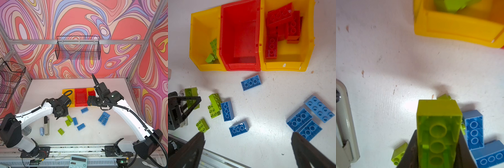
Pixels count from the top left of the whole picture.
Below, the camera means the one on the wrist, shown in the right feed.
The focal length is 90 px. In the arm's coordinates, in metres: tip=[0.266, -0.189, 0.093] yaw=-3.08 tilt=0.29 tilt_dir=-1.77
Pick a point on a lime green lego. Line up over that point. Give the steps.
Lime green lego: pixel (438, 110)
Going straight down, the gripper lands at: (428, 136)
Gap right in the image ~ 0.006 m
Gap up in the image ~ 0.036 m
Image right, in the arm's axes = (cos(yaw), sin(yaw)) = (cos(-3.08), sin(-3.08)) = (-0.998, -0.062)
Image up, in the arm's axes = (-sin(yaw), cos(yaw)) = (0.062, -0.998)
Move = gap right * image right + gap up * image up = 0.006 * (-0.998, -0.062) + 0.036 * (0.062, -0.998) = (-0.004, -0.036) m
New position = tip + move = (0.266, -0.189) + (-0.004, -0.036) = (0.262, -0.225) m
Distance to move = sqrt((-0.004)**2 + (-0.036)**2) = 0.036 m
Lined up to begin with (within 0.02 m)? 0.036 >= 0.02, so no
